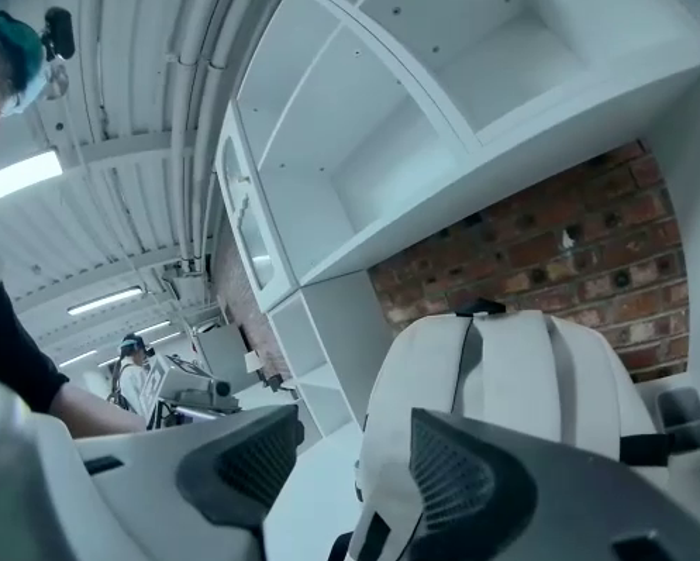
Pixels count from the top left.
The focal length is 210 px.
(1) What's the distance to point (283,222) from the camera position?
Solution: about 50.4 cm
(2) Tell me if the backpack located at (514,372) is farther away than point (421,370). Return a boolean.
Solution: false
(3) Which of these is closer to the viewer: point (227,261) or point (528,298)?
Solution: point (528,298)
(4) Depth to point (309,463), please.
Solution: about 52.0 cm
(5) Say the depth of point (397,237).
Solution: about 36.5 cm
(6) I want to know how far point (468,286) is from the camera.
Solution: about 48.4 cm
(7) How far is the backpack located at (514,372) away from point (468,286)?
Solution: about 36.3 cm
